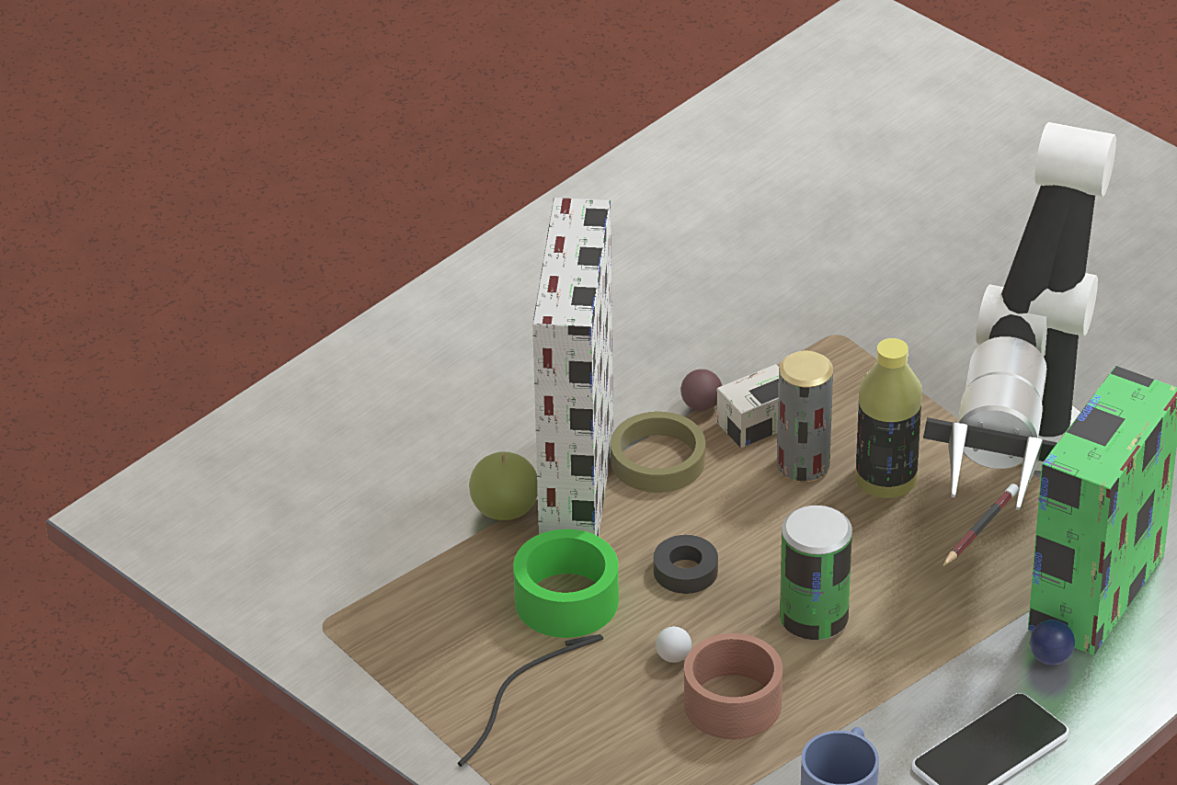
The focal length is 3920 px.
### What's the camera's distance to pixel <1121, 177>?
[A] 8 feet
[B] 5 feet
[C] 25 feet
[D] 14 feet
[D] 14 feet

### What's the camera's distance to the ball @ <700, 390>?
[A] 8 feet
[B] 13 feet
[C] 22 feet
[D] 5 feet
[B] 13 feet

### What's the camera's distance to the box @ <574, 366>?
[A] 6 feet
[B] 12 feet
[B] 12 feet

### What's the camera's distance to pixel <926, 426>?
[A] 6 feet
[B] 45 feet
[C] 23 feet
[D] 12 feet
[D] 12 feet

